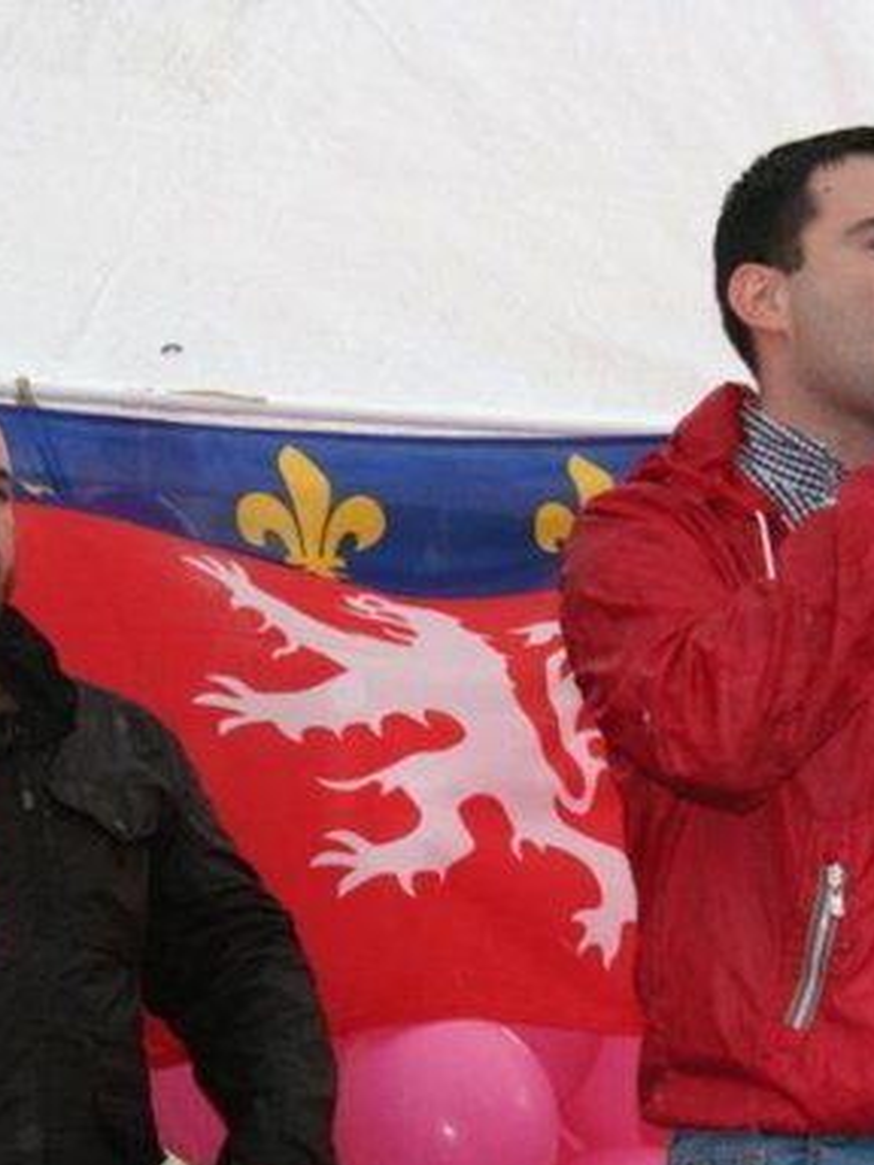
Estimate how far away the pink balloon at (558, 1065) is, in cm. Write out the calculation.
Endpoints: (518, 1037), (601, 1037)
True size ≈ 11.4 cm
Size in the image = 601 − 518 = 83 px
Focal length ≈ 2450 px
Depth = focal length × true size ÷ size in the image = 2450 × 11.4 ÷ 83 = 336.5 cm
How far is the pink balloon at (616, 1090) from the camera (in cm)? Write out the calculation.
Endpoints: (613, 1036), (613, 1146)
True size ≈ 15.2 cm
Size in the image = 1146 − 1036 = 110 px
Depth = focal length × true size ÷ size in the image = 2450 × 15.2 ÷ 110 = 338.5 cm
